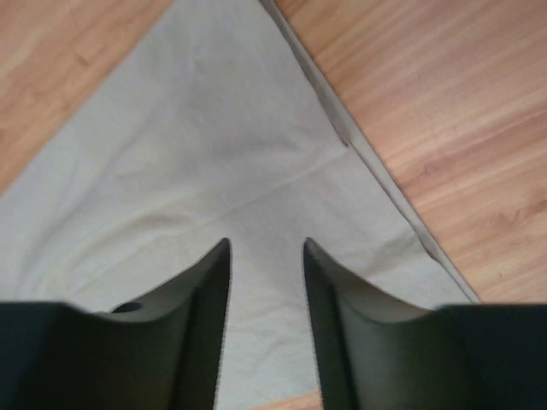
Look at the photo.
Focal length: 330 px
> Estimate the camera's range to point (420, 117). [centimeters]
19 centimeters
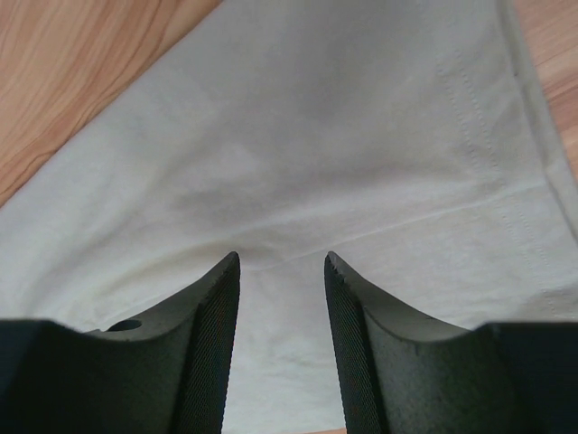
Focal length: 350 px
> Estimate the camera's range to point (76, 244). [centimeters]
24 centimeters
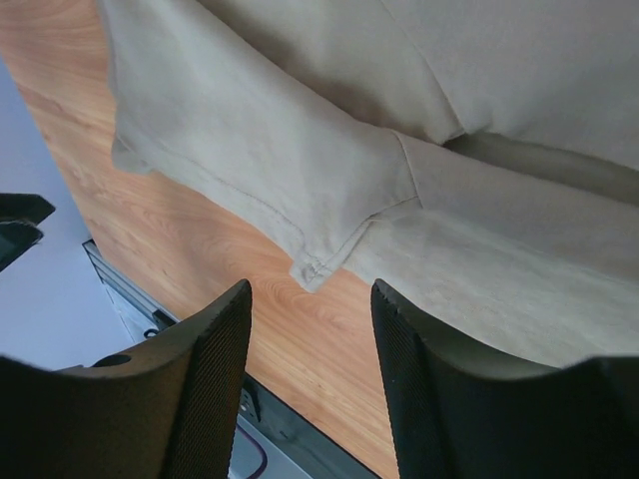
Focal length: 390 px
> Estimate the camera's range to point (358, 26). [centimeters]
14 centimeters
